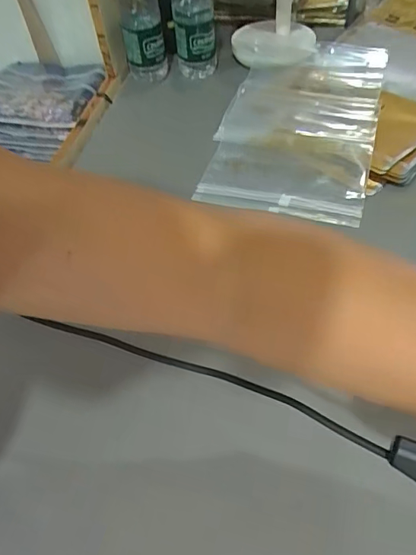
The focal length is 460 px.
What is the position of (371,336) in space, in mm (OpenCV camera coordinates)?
(75, 27, 203)

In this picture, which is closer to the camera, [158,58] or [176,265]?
[176,265]

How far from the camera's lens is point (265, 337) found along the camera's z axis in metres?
0.223

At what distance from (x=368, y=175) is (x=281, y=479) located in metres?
0.383

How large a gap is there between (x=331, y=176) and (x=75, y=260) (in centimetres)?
43.4

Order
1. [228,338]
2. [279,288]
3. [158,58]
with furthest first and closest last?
[158,58] > [228,338] > [279,288]

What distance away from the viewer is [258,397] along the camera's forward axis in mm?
363

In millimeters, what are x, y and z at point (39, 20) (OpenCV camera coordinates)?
(-263, -403, 764)

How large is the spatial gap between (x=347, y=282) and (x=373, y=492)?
0.214 meters

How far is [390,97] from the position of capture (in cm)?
64.2

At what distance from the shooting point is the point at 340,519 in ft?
1.040

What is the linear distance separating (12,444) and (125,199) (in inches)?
10.63

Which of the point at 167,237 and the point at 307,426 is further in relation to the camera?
the point at 307,426

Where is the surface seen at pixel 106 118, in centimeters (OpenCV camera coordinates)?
(-15.4, -24.3, 73.0)

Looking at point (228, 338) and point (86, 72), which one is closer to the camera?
point (228, 338)

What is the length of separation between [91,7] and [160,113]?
0.550 ft

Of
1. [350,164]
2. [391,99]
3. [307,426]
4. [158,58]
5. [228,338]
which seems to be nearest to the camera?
[228,338]

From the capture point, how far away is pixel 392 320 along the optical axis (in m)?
0.199

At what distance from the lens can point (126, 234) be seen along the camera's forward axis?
0.672 ft

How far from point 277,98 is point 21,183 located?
522 mm

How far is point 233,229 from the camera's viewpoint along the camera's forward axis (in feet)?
0.717

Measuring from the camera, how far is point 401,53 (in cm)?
67.3

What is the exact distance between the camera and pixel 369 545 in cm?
30.4
